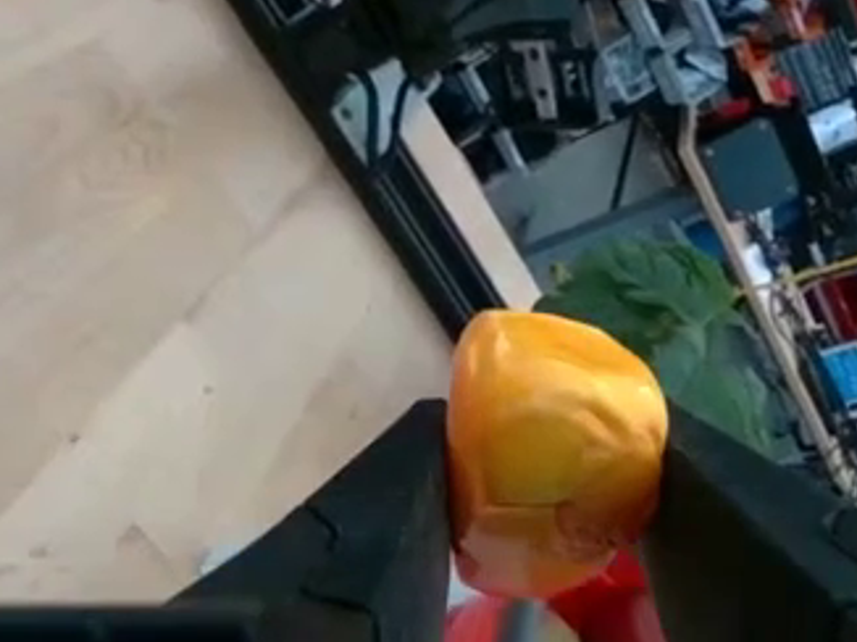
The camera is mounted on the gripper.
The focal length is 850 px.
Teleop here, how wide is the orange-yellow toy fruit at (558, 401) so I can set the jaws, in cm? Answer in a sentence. A grasp on the orange-yellow toy fruit at (558, 401) requires a jaw opening of about 2.3 cm.
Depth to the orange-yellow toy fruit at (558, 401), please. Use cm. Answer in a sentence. From the lens, the orange-yellow toy fruit at (558, 401) is about 8.9 cm away.
